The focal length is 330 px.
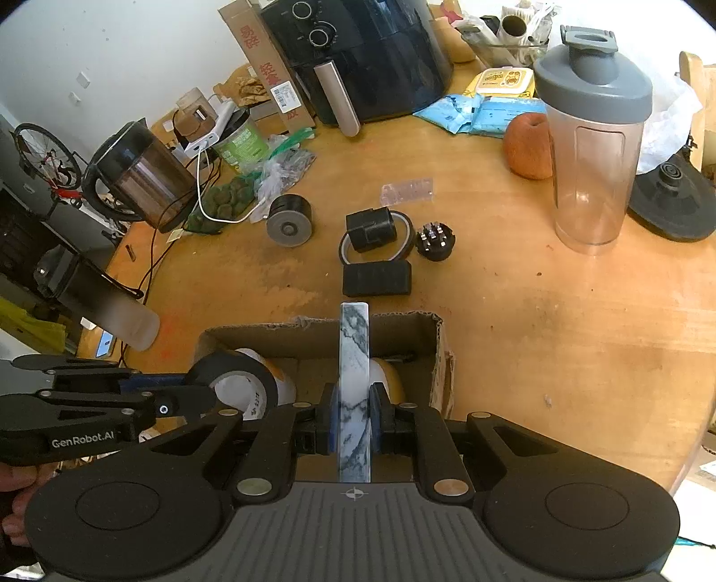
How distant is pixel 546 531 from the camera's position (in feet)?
0.132

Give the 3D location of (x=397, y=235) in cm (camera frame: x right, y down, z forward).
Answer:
(5.0, -8.5, 37.0)

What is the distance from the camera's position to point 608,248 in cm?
24.4

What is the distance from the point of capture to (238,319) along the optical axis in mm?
415

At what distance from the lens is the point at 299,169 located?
1.745 ft

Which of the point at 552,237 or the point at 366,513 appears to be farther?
the point at 552,237

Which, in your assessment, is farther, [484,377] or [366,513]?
[484,377]

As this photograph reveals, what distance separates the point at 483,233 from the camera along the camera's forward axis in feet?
1.059

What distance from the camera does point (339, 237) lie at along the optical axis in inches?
16.14

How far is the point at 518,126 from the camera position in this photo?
29.3 cm

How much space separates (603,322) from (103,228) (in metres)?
2.720

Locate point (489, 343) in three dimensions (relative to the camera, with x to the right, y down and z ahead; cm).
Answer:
(11.5, 2.7, 26.7)

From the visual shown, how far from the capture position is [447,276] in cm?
31.7

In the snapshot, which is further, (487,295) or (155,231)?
(155,231)

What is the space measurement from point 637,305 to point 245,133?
0.658m

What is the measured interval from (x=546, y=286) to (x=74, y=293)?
0.588 metres

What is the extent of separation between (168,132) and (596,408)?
160.7 cm

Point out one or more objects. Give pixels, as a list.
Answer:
- marbled slab (355, 358)
